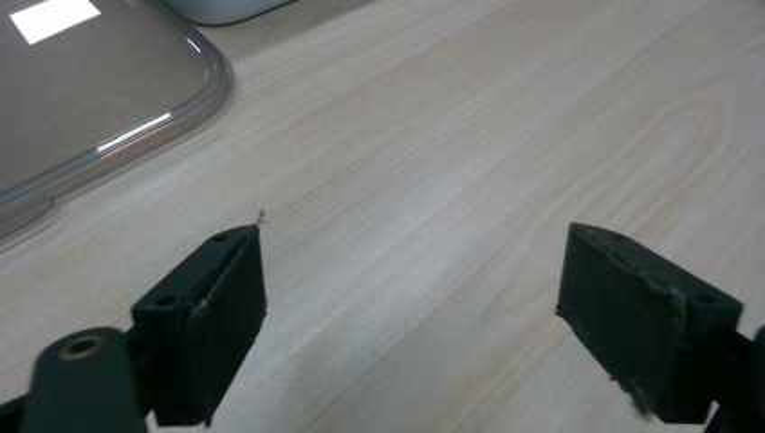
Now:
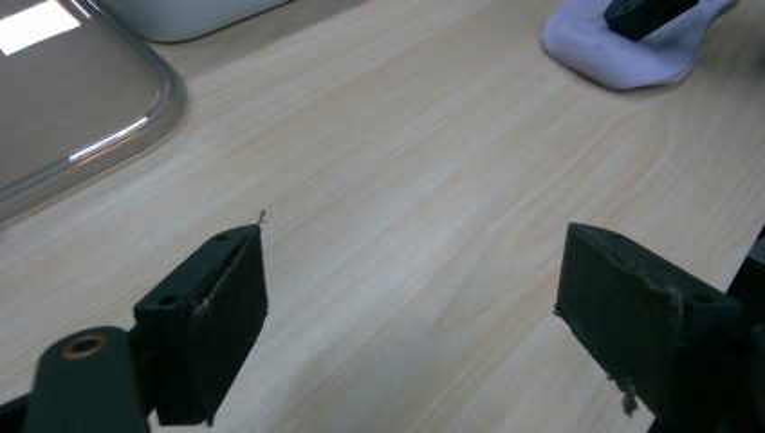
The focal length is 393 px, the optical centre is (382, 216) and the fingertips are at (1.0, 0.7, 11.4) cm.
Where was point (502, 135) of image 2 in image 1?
[551, 122]
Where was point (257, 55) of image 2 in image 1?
[301, 38]
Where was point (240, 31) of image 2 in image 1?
[284, 14]
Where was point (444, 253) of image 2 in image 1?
[495, 238]
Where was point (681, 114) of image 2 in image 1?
[736, 104]
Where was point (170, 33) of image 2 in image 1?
[215, 15]
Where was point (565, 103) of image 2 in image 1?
[615, 92]
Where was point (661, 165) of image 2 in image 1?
[717, 155]
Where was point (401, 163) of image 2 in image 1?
[449, 148]
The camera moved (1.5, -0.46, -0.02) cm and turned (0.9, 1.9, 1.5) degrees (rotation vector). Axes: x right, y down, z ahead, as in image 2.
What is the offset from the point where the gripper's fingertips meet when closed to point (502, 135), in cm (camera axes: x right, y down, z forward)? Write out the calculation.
Same point in image 1: (551, 122)
Lens distortion: small
Corrected for the turn = (551, 122) rotated by (-0.9, -1.9, -1.5) degrees = (533, 126)
Shift in x = 533 - 502 = 31 px
Pixels from centre = 533 - 382 = 151 px
Depth = (focal length * move right - pixels from centre * move ahead) / shift = (393 * 1.5 - 151 * (-0.02)) / 31 = (589.5 - (-3.02)) / 31 = 592.52 / 31 = 19.1 cm
Right of the camera = (x - centre x) * depth / focal length = (502 - 382) * 19.1 / 393 = 5.8 cm
Down from the camera = (y - centre y) * depth / focal length = (135 - 216) * 19.1 / 393 = -3.9 cm
Offset = (right, down, depth) - fingertips = (5.8, -3.9, 19.1) - (1.0, 0.7, 11.4) = (4.8, -4.6, 7.7) cm
Would the fingertips close on that exact spot? no
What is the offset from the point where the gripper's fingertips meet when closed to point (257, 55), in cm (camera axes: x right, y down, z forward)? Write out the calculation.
Same point in image 1: (301, 38)
Lens distortion: small
Corrected for the turn = (301, 38) rotated by (-0.9, -1.9, -1.5) degrees = (283, 46)
Shift in x = 283 - 257 = 26 px
Pixels from centre = 283 - 382 = -99 px
Depth = (focal length * move right - pixels from centre * move ahead) / shift = (393 * 1.5 - (-99) * (-0.02)) / 26 = (589.5 - 1.98) / 26 = 587.52 / 26 = 22.6 cm
Right of the camera ≈ -7.3 cm
Down from the camera ≈ -9.4 cm
Offset = (right, down, depth) - fingertips = (-7.3, -9.4, 22.6) - (1.0, 0.7, 11.4) = (-8.3, -10.1, 11.2) cm
Would the fingertips close on that exact spot? no
